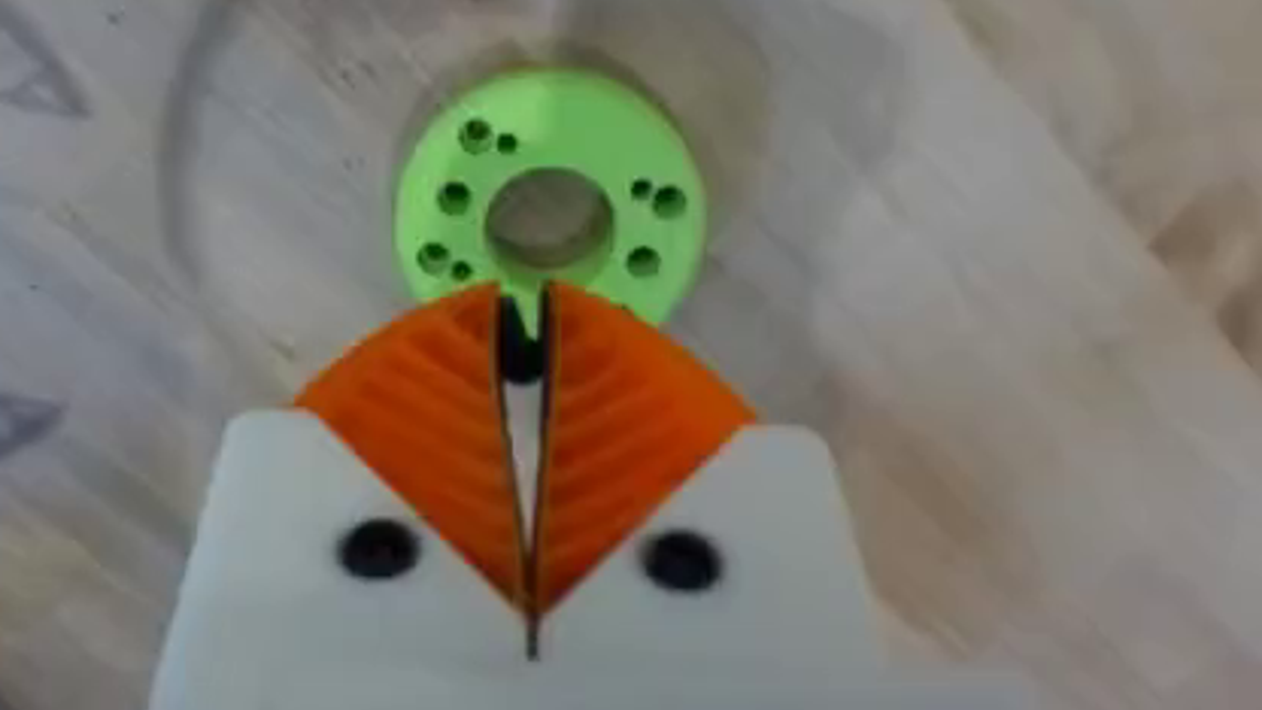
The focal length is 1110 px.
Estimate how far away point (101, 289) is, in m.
0.346
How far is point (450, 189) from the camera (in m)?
0.321
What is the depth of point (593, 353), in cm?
17.5
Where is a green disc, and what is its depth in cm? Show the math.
Location: (544, 119)
Edge pixels: (398, 198), (705, 198)
Size in pixels = 705 - 398 = 307 px
Actual size ≈ 8.7 cm
Depth = focal length × actual size / size in pixels = 1110 × 8.7 / 307 = 31.5 cm
